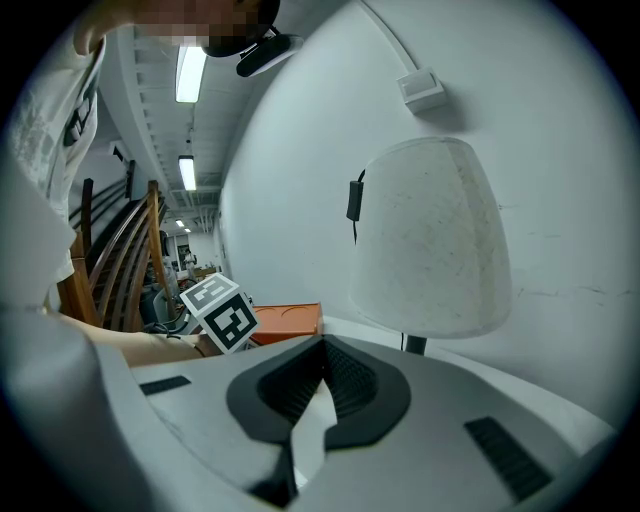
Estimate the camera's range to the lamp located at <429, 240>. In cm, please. It's roughly 9.9 centimetres from the lens.
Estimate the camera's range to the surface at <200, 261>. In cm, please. It's roughly 354.2 centimetres from the lens.
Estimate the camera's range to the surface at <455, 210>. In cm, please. It's roughly 8.8 centimetres from the lens.
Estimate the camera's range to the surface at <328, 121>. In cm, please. It's roughly 39.7 centimetres from the lens.
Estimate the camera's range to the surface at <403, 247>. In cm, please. It's roughly 11.5 centimetres from the lens.
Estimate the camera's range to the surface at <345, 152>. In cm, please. It's roughly 38.0 centimetres from the lens.
